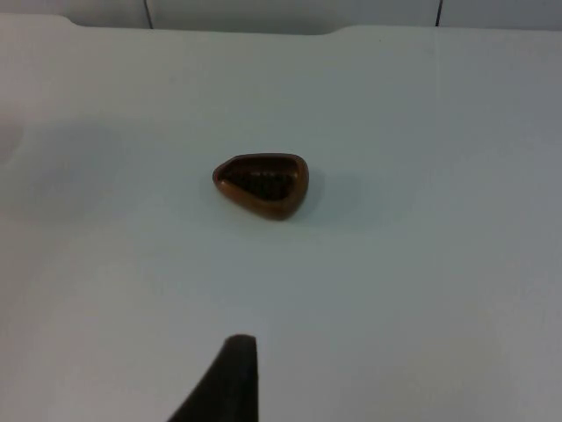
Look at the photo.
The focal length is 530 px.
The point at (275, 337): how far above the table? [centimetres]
0.0
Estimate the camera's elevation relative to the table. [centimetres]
38.6
